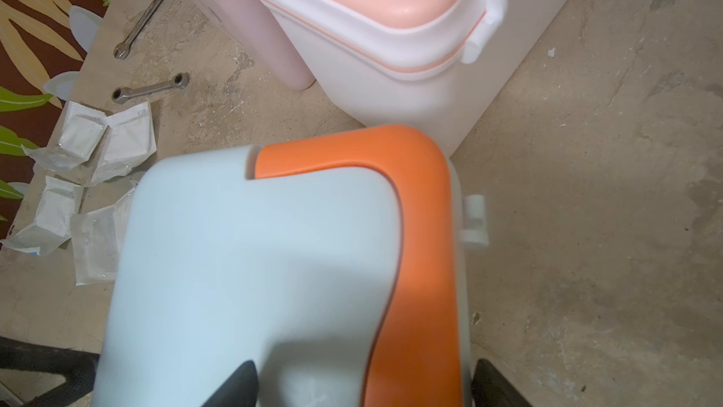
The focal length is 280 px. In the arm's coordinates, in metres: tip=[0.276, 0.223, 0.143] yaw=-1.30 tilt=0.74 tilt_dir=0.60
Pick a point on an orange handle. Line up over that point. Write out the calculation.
Orange handle: at (419, 251)
Going straight down, the gripper lands at: (364, 377)
Error right in the image ~ 0.021 m
Error up in the image ~ 0.038 m
Image right, in the arm's axes = (cos(yaw), sin(yaw)) = (cos(-1.30), sin(-1.30)) = (0.267, -0.964)
Image up, in the arm's axes = (-sin(yaw), cos(yaw)) = (0.964, 0.267)
Move = error right * image right + error up * image up = 0.021 * (0.267, -0.964) + 0.038 * (0.964, 0.267) = (0.042, -0.010) m
New position = tip + move = (0.276, 0.223) + (0.042, -0.010) = (0.318, 0.213) m
Length of the move = sqrt(0.042**2 + (-0.010)**2) = 0.043 m
Lined up before moving (within 0.02 m)? 0.043 >= 0.02, so no
